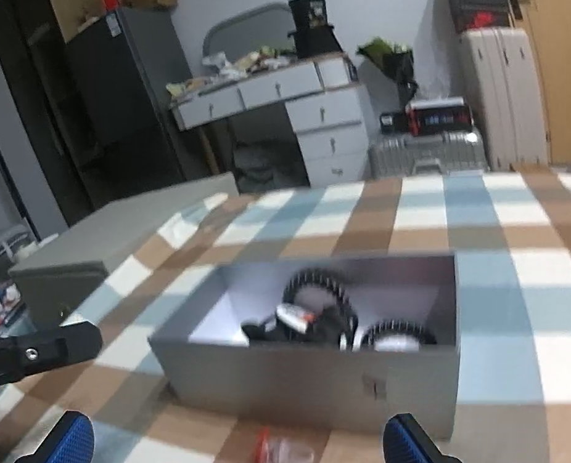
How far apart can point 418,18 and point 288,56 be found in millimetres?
752

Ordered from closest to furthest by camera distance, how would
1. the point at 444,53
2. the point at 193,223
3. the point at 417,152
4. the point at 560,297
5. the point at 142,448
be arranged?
the point at 142,448
the point at 560,297
the point at 193,223
the point at 417,152
the point at 444,53

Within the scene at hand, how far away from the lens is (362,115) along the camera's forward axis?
1.653 meters

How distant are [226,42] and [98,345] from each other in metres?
2.254

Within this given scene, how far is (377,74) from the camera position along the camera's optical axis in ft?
6.159

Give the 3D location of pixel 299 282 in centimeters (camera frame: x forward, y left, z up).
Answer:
(27.0, -1.0, -3.6)

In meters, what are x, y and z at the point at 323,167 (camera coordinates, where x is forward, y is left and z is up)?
(1.827, -0.185, 0.312)

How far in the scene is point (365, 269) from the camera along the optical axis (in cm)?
25.2

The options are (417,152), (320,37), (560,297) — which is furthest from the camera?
(320,37)

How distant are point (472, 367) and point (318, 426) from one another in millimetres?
106

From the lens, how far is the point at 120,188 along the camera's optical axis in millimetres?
2269

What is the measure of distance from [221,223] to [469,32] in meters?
1.386

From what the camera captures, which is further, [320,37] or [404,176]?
[320,37]

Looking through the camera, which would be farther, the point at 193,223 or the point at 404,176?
the point at 404,176

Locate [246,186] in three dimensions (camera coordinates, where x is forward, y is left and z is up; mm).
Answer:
(2098, 211, 254)

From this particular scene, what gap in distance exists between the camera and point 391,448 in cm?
9.7

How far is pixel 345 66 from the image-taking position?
165.8 centimetres

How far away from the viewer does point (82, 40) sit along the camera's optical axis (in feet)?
6.009

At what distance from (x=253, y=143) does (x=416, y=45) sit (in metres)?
1.127

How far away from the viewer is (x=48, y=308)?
2.087ft

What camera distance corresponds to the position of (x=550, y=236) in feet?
1.071

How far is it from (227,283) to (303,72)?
5.062ft

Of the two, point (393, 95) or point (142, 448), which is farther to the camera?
point (393, 95)
